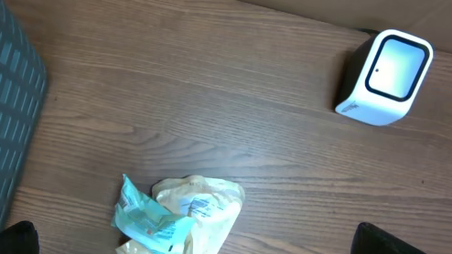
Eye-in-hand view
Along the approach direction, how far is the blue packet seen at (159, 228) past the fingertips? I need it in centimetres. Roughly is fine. 21 centimetres
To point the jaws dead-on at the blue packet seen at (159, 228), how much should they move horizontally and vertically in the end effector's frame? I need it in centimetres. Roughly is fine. Left: 4 centimetres; down: 20 centimetres
